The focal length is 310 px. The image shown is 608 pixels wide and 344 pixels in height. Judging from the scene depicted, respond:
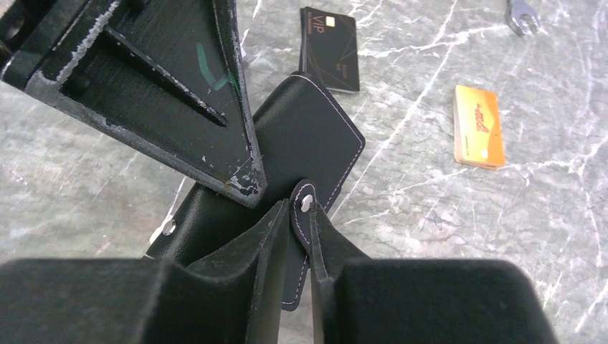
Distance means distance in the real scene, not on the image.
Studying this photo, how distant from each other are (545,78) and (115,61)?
481 millimetres

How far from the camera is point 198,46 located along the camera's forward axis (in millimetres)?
107

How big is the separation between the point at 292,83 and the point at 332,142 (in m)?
0.04

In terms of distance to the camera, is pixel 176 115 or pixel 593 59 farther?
pixel 593 59

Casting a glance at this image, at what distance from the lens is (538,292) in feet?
1.02

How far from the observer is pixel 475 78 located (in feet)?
1.18

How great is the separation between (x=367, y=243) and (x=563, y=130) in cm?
30.9

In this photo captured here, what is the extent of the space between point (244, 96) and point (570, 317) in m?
0.40

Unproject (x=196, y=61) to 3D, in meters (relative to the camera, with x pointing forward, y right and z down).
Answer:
(0.107, -0.039, -0.038)

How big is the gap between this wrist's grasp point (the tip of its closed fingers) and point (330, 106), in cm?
5.3

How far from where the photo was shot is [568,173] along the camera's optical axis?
36.6 centimetres

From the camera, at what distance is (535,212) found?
1.106 feet

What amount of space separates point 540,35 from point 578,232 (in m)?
0.26

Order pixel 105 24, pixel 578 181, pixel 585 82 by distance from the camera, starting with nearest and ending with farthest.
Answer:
pixel 105 24
pixel 578 181
pixel 585 82

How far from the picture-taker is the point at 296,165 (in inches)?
5.65

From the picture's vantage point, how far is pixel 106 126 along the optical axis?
0.278ft

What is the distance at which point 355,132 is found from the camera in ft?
0.53

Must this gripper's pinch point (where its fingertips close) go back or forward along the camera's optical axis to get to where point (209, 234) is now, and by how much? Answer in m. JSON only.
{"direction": "back", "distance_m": 0.027}

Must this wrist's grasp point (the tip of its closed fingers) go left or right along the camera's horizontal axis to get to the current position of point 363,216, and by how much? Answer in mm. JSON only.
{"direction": "right", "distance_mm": 53}

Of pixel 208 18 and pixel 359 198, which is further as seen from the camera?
pixel 359 198

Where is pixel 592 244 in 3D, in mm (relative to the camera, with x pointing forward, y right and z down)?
(349, 321, 84)

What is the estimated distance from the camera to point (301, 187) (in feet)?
0.47

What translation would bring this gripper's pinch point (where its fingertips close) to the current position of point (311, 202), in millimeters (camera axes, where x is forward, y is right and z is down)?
(-4, 7, -4)

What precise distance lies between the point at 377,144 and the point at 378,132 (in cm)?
1.2

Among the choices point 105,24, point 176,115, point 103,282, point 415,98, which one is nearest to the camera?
point 103,282

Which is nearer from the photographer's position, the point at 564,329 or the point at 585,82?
the point at 564,329

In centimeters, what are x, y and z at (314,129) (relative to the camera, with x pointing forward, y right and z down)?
(14.8, 0.2, -2.0)
